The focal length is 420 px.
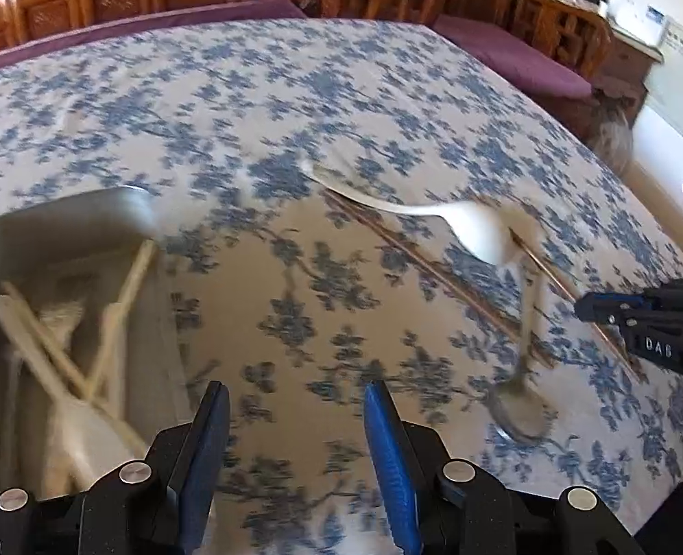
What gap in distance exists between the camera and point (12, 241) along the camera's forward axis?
202 mm

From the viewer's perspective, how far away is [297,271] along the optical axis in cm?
26.7

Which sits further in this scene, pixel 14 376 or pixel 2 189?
pixel 2 189

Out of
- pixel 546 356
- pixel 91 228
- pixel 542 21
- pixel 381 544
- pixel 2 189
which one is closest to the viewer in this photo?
pixel 381 544

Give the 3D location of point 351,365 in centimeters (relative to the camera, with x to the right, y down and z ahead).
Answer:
(0.6, 4.9, 23.0)

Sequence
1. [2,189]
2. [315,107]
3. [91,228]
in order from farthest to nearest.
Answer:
1. [315,107]
2. [2,189]
3. [91,228]

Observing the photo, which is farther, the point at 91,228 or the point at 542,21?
the point at 542,21

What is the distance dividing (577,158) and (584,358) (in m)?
0.309

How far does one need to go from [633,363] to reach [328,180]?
11.09 inches

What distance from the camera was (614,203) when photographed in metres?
0.404

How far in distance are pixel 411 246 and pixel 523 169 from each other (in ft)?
0.646

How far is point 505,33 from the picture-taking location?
1230mm

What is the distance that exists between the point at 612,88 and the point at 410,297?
1604 millimetres

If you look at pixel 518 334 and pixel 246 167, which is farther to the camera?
pixel 246 167

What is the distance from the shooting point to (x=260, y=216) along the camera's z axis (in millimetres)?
296

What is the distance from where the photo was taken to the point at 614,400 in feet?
0.780

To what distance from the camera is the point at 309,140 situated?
1.219 feet

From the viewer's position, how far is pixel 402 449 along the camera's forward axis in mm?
88

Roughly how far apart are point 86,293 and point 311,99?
309 mm

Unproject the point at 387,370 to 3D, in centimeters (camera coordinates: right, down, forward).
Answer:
(2.6, 5.2, 23.2)

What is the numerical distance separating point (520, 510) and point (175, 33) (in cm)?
70.6

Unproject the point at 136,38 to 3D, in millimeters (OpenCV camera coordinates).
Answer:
(-312, -382, 531)

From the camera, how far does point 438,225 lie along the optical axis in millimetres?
319
